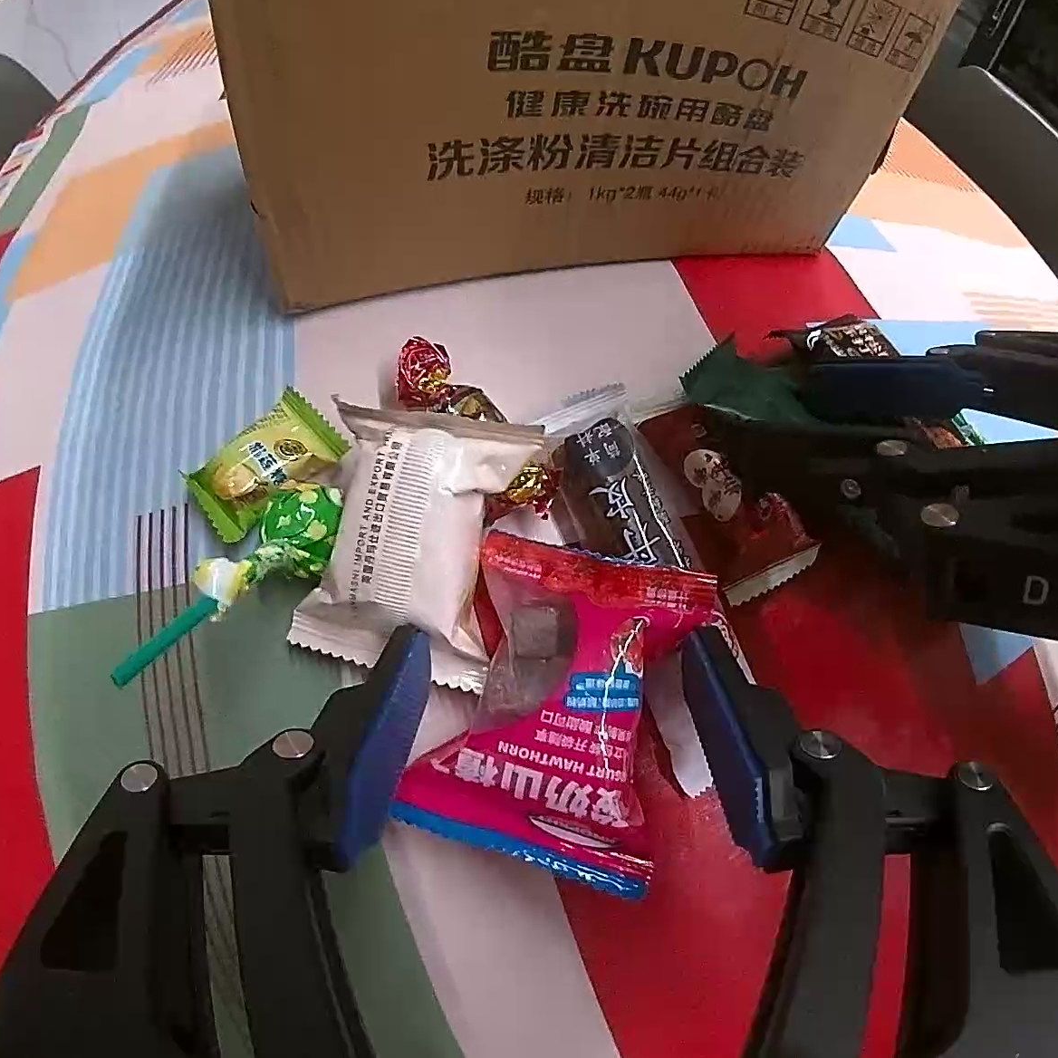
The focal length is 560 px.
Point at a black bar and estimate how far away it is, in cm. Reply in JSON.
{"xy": [615, 486], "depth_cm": 13.9}
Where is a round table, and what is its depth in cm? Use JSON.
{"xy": [110, 352], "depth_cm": 15.6}
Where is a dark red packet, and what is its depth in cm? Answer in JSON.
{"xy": [731, 495], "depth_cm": 14.1}
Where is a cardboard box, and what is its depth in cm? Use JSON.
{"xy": [563, 88], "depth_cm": 12.1}
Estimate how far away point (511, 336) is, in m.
0.18
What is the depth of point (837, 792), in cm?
6.2
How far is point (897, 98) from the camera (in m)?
0.14
